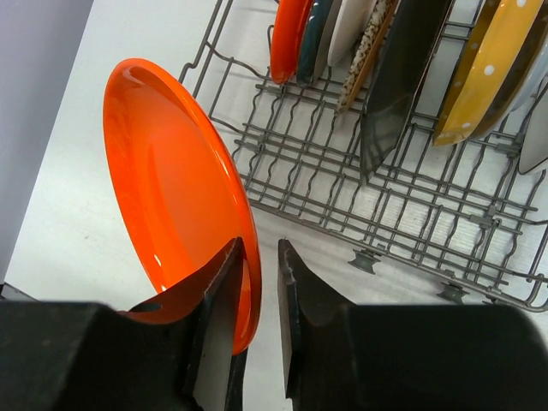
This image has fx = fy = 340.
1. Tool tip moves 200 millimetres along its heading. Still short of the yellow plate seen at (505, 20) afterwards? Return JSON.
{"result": false}
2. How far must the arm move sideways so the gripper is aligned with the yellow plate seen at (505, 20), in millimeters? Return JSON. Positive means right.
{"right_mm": 159}
